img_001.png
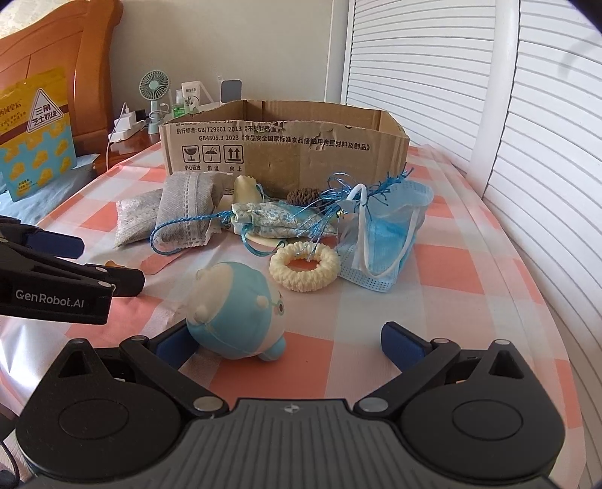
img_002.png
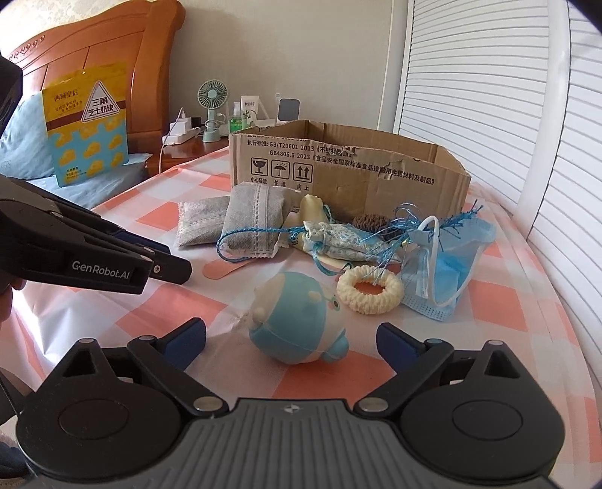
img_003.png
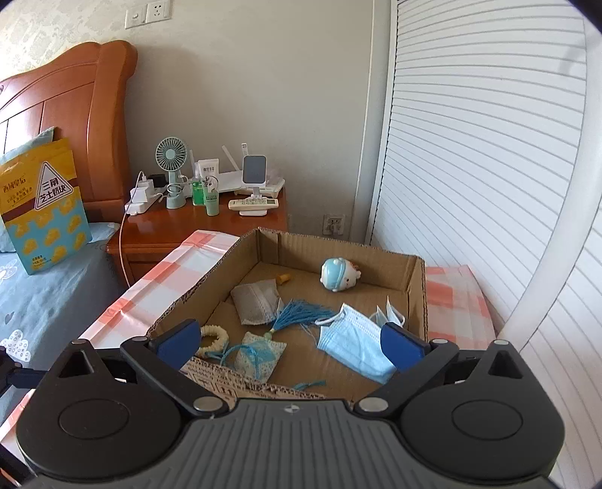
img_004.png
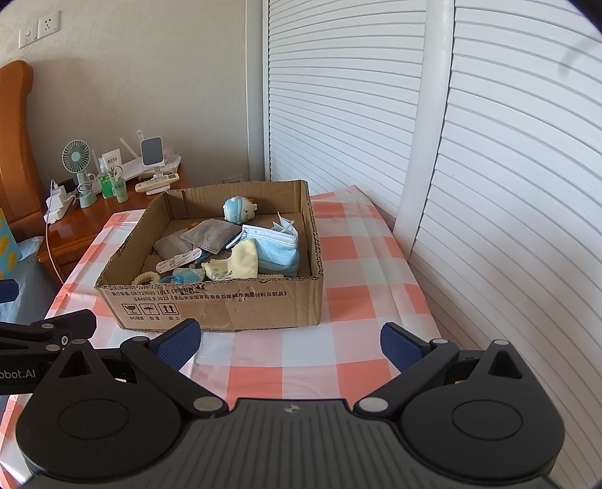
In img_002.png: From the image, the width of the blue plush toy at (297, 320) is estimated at 1.6 in.
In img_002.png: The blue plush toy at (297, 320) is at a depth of 4.8 in.
